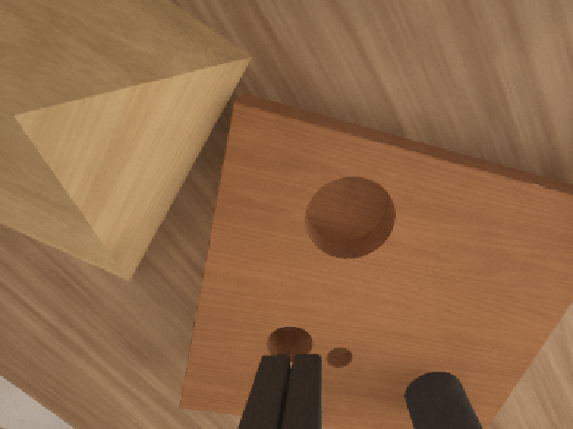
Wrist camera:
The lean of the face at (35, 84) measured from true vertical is 0°.
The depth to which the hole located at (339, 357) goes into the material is 0.8 centimeters.
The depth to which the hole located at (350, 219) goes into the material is 1.8 centimeters.
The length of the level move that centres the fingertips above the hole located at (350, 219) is 3.0 centimeters.
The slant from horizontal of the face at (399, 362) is 0°.
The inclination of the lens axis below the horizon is 66°.
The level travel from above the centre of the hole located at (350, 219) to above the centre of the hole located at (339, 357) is 8.5 centimeters.
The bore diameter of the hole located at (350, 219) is 4.2 centimeters.
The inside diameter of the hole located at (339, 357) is 1.5 centimeters.
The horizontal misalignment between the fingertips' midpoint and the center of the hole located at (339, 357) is 7.3 centimeters.
